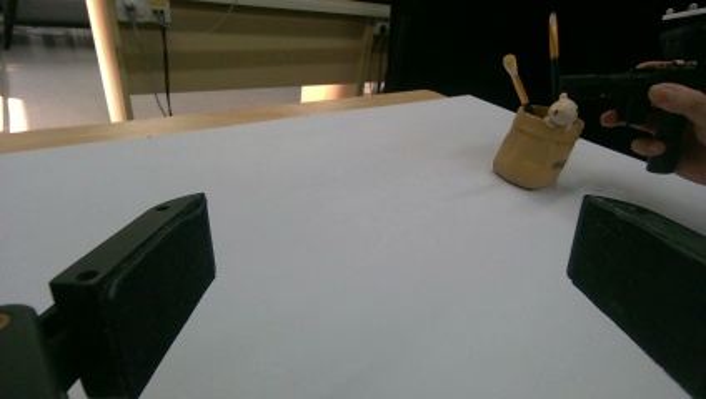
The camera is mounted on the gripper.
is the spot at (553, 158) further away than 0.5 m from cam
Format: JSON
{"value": false}
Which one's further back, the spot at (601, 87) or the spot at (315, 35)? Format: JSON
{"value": "spot at (315, 35)"}
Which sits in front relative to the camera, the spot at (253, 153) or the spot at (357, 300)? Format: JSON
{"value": "spot at (357, 300)"}
